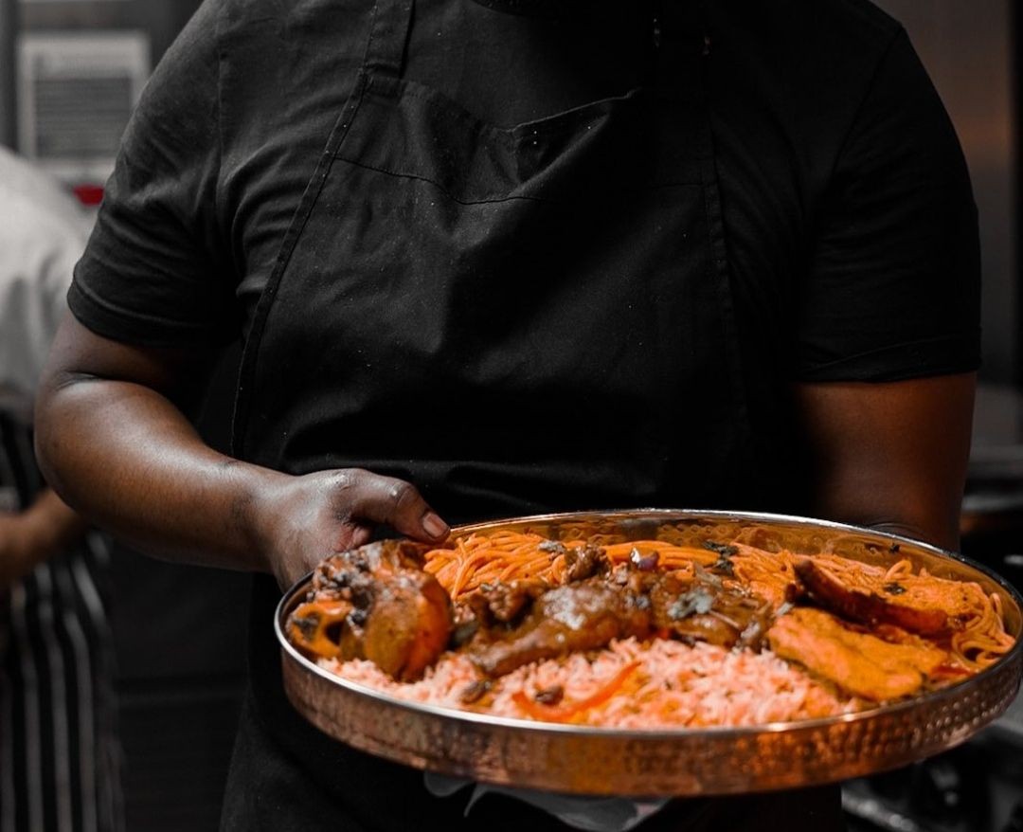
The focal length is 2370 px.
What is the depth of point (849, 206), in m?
1.578
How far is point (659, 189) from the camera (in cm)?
159.8
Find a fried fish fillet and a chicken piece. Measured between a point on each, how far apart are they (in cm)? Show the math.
Fried fish fillet: at (853, 656), depth ≈ 125.4 cm
Chicken piece: at (563, 626), depth ≈ 128.9 cm
Difference in the image plane ≈ 15.4 cm
Depth difference = 128.9 - 125.4 = 3.5 cm
Straight-line distance = sqrt(difference in the image plane^2 + depth difference^2) = sqrt(15.4^2 + 3.5^2) = 15.8 cm
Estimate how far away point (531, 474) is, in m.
1.571
